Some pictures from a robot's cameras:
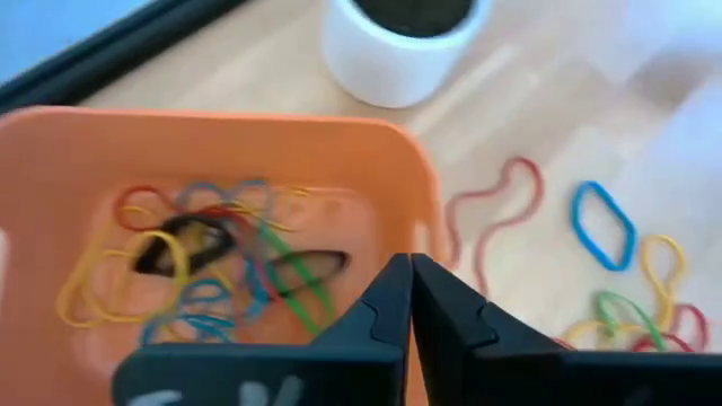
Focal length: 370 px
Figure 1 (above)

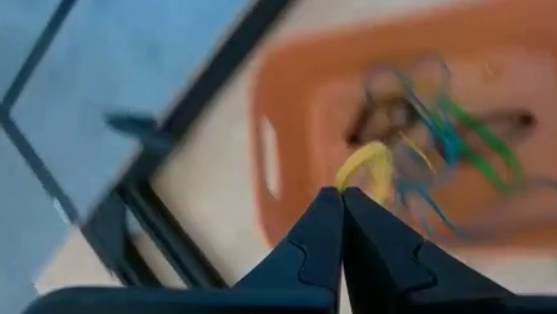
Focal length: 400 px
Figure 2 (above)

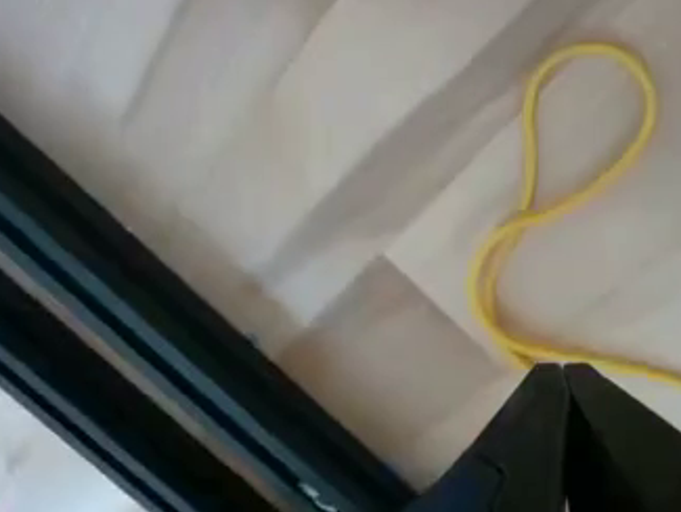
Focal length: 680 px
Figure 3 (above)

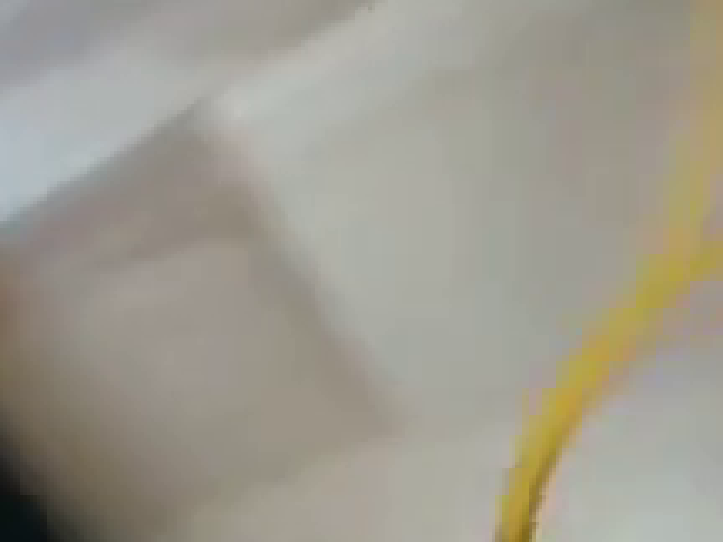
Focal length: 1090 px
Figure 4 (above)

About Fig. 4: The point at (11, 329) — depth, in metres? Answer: about 0.148 metres
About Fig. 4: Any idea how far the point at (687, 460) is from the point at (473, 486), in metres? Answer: about 0.027 metres
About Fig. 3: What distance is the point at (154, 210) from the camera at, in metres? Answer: about 0.210 metres
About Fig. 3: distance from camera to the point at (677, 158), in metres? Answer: about 0.135 metres
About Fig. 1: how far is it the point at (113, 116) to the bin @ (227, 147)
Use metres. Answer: about 0.051 metres
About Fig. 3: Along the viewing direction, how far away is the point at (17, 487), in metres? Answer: about 0.309 metres
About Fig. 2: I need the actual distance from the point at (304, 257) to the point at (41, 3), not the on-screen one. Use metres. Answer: about 1.897 metres
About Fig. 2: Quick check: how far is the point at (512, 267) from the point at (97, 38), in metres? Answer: about 1.533 metres
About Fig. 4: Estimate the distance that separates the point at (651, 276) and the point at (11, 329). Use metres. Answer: about 0.085 metres
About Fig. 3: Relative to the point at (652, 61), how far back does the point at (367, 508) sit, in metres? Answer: about 0.075 metres
